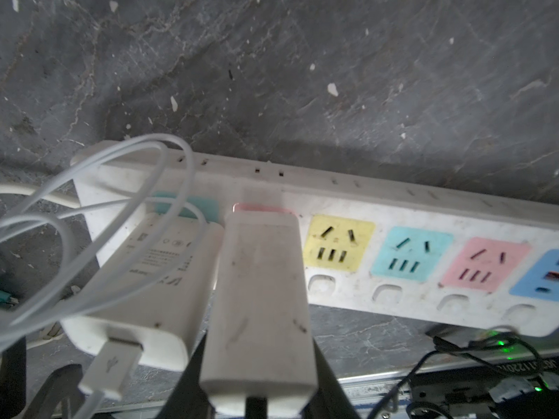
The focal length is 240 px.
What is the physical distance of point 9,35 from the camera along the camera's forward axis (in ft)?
0.350

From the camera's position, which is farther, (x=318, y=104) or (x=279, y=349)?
(x=318, y=104)

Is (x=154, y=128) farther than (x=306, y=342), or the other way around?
(x=154, y=128)

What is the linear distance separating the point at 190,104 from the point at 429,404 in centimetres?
34.1

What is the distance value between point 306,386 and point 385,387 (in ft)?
0.895

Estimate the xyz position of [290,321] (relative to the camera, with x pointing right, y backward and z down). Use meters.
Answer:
(0.003, -0.072, 0.032)

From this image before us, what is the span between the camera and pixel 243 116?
0.128 m

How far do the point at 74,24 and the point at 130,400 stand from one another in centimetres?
38.9

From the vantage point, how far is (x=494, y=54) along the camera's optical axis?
118 millimetres

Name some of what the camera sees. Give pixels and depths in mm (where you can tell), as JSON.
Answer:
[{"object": "power strip", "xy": [355, 203], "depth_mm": 119}, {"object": "white plug", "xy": [260, 291]}]

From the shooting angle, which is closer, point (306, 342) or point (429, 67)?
point (306, 342)

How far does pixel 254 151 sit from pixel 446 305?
0.147 m

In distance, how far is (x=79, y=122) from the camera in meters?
0.127

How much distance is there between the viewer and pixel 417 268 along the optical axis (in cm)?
13.9

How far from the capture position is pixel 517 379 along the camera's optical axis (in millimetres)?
234

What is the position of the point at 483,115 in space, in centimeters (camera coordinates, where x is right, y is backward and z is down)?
(10.5, -13.1, -4.6)

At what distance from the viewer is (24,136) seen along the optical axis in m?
0.130

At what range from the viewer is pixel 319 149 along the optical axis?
0.138 m
